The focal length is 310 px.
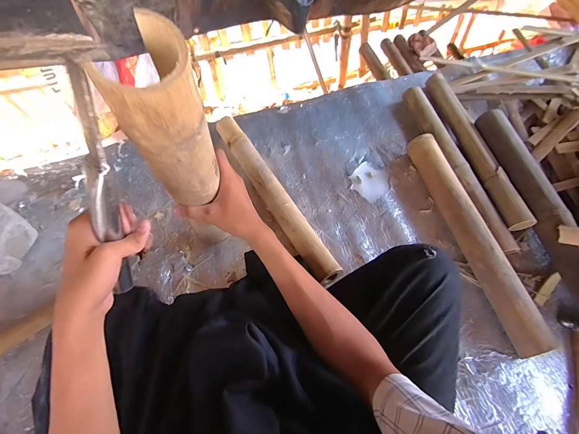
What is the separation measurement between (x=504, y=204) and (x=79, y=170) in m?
1.076

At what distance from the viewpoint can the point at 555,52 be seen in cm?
103.2

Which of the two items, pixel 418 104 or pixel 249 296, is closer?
pixel 249 296

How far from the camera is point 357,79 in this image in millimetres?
1632

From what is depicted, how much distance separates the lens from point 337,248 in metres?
0.729

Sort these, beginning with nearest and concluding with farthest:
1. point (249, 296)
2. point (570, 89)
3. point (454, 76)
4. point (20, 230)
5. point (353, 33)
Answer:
1. point (249, 296)
2. point (20, 230)
3. point (570, 89)
4. point (454, 76)
5. point (353, 33)

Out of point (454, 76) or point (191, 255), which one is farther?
point (454, 76)

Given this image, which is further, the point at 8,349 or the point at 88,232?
the point at 8,349

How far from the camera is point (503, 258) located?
628mm

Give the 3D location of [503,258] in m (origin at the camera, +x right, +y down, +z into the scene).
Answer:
(0.431, 0.083, 0.627)

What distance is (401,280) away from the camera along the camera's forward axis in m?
0.490

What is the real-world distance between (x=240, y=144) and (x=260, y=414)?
1.988 feet

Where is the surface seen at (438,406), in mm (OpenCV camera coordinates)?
(166, 212, 348)

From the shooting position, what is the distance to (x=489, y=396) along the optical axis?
0.570m

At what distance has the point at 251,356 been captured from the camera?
40.7 centimetres

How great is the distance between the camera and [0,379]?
59.3 centimetres

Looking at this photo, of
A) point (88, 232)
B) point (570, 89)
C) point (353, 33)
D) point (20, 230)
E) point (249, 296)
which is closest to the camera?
point (88, 232)

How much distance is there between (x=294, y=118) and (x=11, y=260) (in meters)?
0.767

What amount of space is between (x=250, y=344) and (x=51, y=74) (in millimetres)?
1306

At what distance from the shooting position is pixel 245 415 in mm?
390

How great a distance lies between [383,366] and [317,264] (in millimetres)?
269

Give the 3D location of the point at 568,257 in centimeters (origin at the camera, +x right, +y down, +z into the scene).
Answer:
(55.7, 8.1, 62.4)

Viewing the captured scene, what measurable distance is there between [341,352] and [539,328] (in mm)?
397
